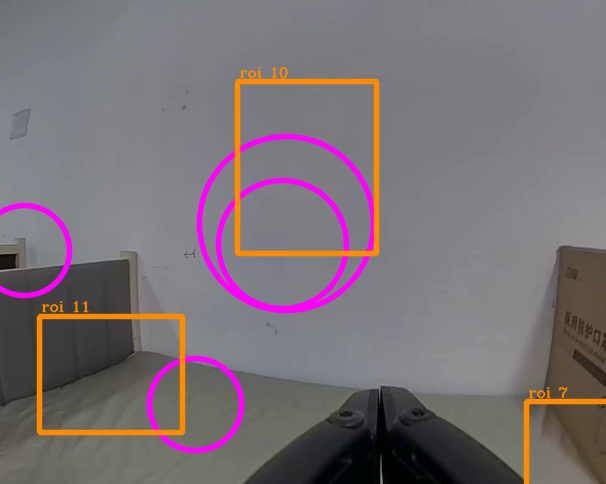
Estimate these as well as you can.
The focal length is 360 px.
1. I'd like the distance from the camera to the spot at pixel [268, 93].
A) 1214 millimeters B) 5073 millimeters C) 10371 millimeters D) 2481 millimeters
A
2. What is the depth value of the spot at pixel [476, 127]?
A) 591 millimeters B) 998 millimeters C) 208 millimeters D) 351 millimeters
B
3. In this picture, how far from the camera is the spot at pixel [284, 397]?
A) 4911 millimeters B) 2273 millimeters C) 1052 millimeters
C
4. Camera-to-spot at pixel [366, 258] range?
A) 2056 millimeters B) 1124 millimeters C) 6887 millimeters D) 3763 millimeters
B
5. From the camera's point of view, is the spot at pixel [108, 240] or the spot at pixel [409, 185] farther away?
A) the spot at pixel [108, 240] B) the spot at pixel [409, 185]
A
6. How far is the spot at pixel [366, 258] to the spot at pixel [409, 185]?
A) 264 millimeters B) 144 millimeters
A
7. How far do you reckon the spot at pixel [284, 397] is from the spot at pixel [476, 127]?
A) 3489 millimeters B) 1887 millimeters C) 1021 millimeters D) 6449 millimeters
C
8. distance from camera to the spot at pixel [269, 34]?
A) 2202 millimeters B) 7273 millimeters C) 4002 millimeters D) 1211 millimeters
D
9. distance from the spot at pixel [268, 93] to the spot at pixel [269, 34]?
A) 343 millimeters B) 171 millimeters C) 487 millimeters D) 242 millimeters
D
